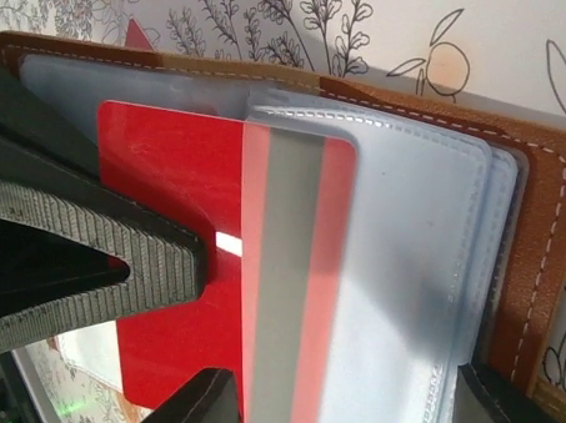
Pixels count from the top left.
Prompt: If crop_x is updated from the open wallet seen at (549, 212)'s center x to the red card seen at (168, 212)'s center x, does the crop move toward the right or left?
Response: left

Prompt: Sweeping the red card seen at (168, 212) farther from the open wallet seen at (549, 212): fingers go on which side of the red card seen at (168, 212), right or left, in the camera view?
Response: right

